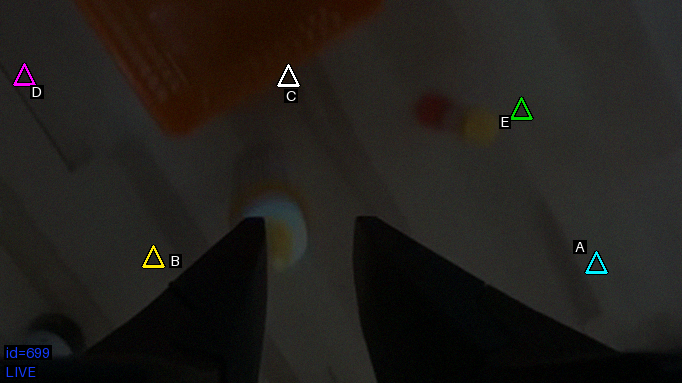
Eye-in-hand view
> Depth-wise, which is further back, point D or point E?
Point E
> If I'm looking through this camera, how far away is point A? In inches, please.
13.6 inches
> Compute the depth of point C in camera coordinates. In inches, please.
11.4 inches
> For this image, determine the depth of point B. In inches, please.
11.9 inches
